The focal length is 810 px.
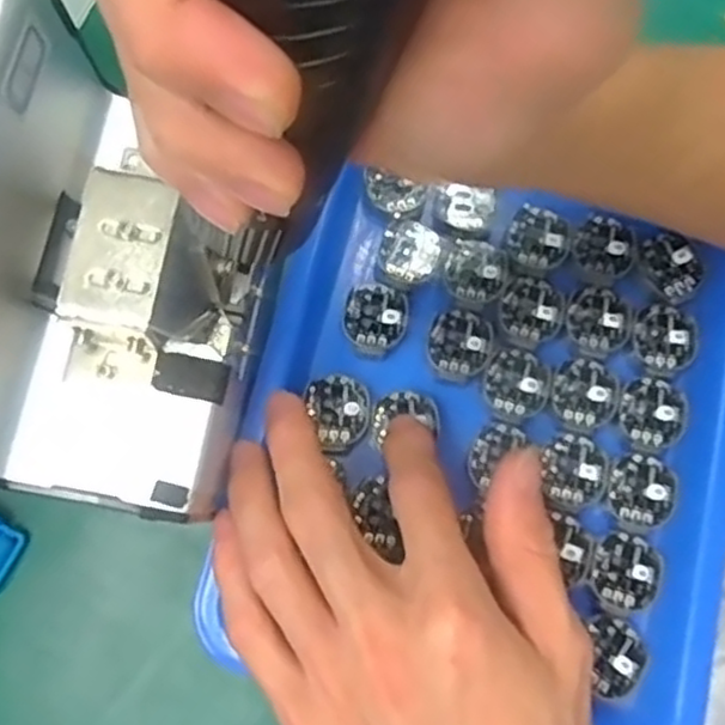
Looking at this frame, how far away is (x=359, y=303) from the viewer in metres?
0.31

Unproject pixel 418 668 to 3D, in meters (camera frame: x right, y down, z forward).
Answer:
(0.016, 0.084, 0.228)

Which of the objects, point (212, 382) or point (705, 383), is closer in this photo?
point (212, 382)

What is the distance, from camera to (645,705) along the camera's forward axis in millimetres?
282

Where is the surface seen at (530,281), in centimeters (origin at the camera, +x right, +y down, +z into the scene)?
(6.6, -3.2, 31.2)

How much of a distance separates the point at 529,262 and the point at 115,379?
164 millimetres

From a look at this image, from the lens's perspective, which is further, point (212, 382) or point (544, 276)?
point (544, 276)

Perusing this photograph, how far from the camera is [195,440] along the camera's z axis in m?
0.23

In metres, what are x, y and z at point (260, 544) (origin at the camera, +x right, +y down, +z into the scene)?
(-0.030, 0.054, 0.246)

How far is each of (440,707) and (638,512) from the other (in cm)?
11.0

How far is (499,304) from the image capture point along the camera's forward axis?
310mm

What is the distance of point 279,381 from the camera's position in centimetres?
29.1

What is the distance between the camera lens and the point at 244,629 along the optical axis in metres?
0.25

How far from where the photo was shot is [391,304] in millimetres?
309

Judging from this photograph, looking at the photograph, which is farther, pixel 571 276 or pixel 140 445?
pixel 571 276

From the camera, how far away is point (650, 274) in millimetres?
312

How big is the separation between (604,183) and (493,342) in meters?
0.10

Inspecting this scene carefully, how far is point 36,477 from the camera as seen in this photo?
226 mm

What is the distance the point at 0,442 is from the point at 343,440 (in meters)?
0.12

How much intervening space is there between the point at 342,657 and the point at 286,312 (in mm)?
121
